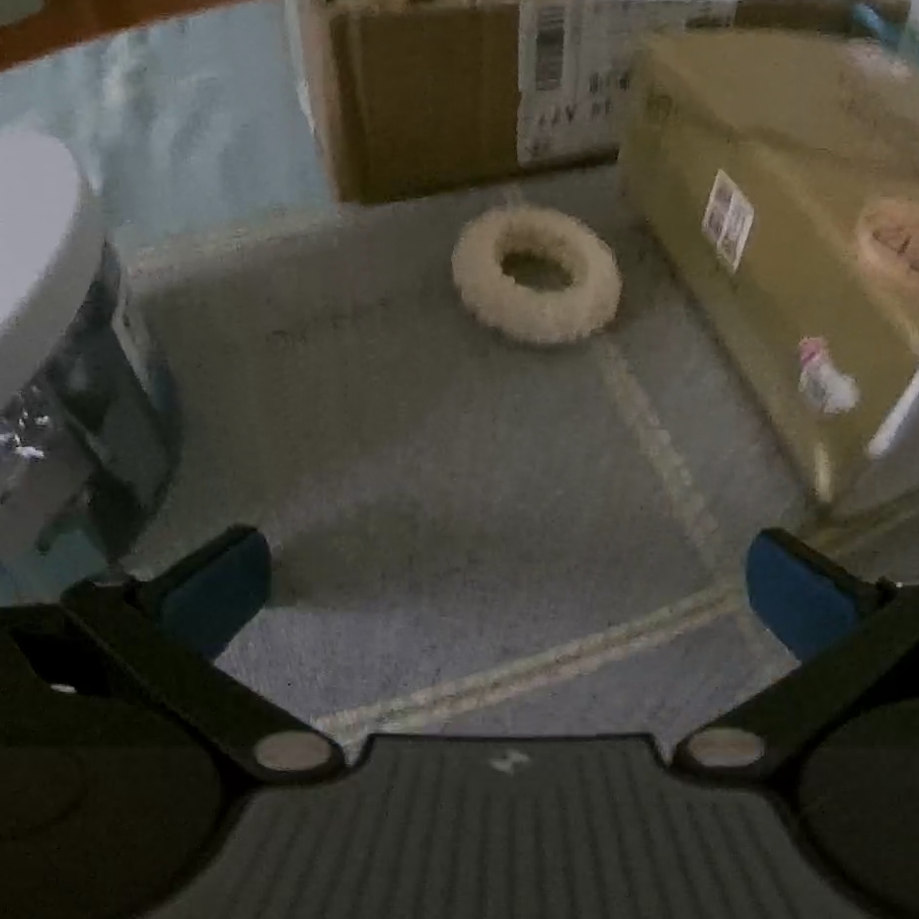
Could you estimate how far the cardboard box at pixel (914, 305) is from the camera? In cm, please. Approximately 11.9 cm.
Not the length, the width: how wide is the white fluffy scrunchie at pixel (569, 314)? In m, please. Approximately 0.044 m.
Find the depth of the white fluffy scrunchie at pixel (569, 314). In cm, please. Approximately 18.5 cm.
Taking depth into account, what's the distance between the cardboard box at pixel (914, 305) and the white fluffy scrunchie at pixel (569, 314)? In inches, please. Approximately 3.5 in.
